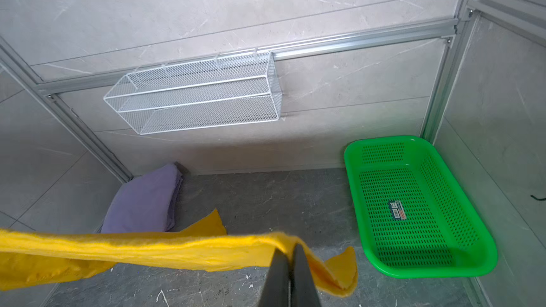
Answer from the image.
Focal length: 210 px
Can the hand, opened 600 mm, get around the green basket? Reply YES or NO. YES
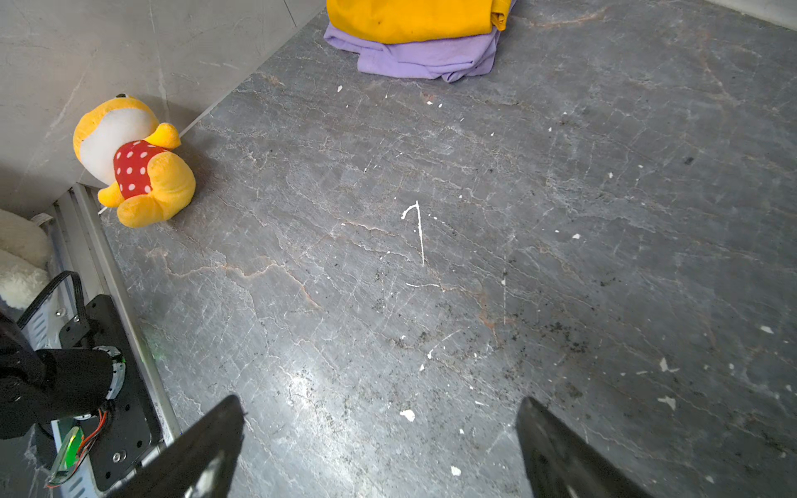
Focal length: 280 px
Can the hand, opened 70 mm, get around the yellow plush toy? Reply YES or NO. NO
